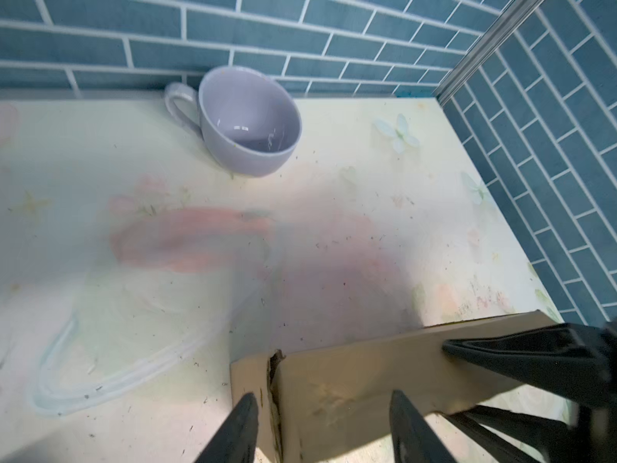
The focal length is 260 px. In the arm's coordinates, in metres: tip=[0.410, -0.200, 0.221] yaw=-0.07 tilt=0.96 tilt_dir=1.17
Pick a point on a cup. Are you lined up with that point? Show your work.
Cup: pixel (248, 120)
Where the gripper would land if lowered vertically: (280, 396)
Error right in the image: about -0.022 m
Error up in the image: about 0.313 m
Image right, in the arm's axes = (cos(yaw), sin(yaw)) = (cos(-0.07), sin(-0.07)) = (0.998, -0.070)
Image up, in the arm's axes = (-sin(yaw), cos(yaw)) = (0.070, 0.998)
Move = error right * image right + error up * image up = -0.022 * (0.998, -0.070) + 0.313 * (0.070, 0.998) = (0.000, 0.314) m
Goal = tip + move = (0.410, -0.200) + (0.000, 0.314) = (0.410, 0.114) m
Length of the move = sqrt(0.000^2 + 0.314^2) = 0.314 m
Lined up (within 0.02 m)? 0.314 >= 0.02, so no
